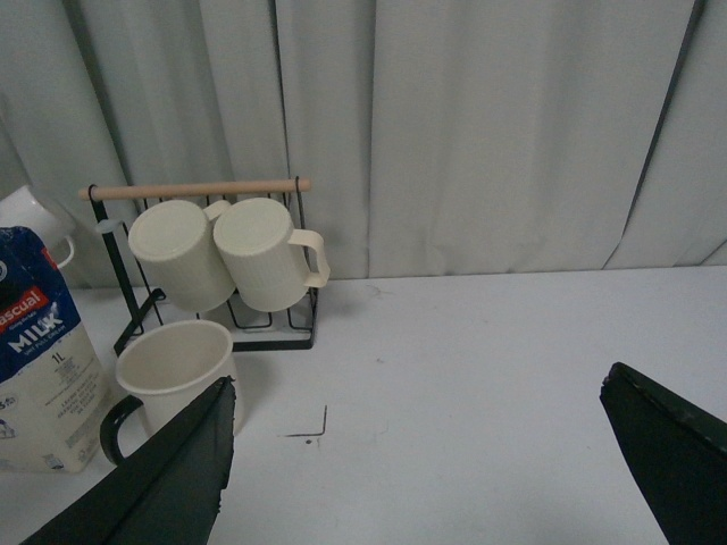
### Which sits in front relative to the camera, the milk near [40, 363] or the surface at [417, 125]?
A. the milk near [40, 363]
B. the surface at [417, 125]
A

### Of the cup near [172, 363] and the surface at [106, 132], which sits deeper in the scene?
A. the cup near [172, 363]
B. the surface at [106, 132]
B

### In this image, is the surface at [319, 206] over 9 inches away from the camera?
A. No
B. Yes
B

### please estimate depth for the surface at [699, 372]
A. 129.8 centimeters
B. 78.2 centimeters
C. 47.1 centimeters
C

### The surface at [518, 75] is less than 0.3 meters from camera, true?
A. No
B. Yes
A

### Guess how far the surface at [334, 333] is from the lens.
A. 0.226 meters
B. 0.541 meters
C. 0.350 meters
B

